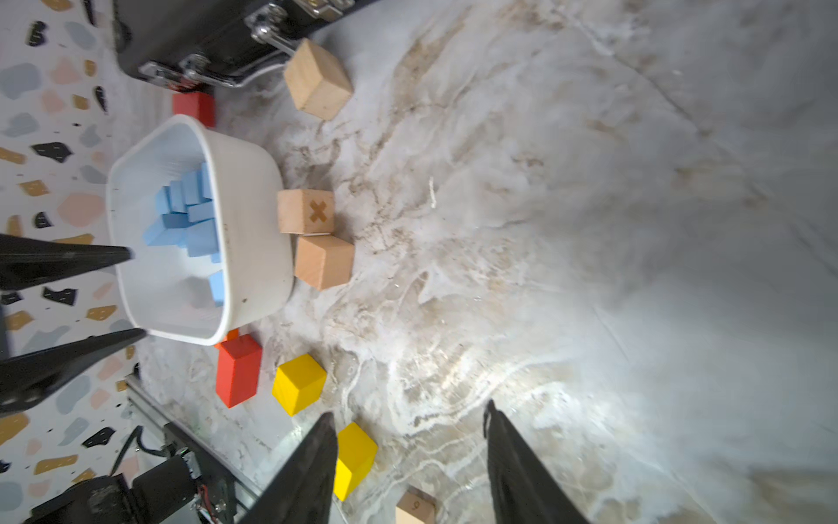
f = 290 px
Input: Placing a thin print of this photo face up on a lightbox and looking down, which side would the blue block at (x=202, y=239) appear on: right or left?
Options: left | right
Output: left
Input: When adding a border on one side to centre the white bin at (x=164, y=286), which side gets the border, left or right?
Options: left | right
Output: left
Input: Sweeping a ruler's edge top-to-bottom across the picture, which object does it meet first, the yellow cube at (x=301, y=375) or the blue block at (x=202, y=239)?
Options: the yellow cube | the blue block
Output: the blue block
